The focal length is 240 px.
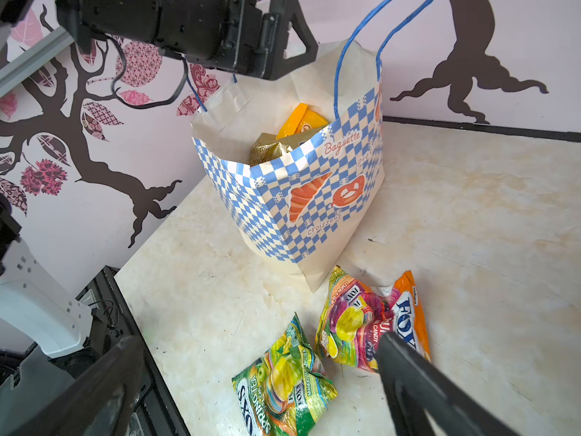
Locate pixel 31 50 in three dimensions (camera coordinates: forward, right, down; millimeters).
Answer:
(408, -515, -312)

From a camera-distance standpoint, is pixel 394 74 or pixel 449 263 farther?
pixel 394 74

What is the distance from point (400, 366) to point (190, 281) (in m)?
0.533

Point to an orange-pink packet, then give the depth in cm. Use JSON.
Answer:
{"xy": [361, 328], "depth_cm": 34.3}

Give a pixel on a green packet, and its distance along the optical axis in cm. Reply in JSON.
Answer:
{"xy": [282, 385], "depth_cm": 33.6}

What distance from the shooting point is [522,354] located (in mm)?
330

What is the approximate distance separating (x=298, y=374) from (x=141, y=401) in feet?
1.019

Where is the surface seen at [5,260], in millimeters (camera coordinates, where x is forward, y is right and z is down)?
(231, -312, 45)

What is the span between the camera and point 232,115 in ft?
1.413

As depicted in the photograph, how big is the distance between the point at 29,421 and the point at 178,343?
18.76 inches

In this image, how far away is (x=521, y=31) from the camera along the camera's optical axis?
429 mm

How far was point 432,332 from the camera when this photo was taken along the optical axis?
0.364 meters

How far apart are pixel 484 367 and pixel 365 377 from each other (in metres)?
0.135

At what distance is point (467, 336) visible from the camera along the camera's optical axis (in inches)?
13.88

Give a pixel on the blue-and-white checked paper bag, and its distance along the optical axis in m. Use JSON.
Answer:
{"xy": [297, 196], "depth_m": 0.293}

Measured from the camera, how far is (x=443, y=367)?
342mm

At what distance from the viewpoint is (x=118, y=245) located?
0.685 meters

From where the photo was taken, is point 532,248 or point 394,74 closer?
point 532,248

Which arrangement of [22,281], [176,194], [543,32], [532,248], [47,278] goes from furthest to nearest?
[176,194]
[543,32]
[532,248]
[47,278]
[22,281]

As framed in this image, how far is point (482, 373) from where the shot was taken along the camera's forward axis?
32.9 cm
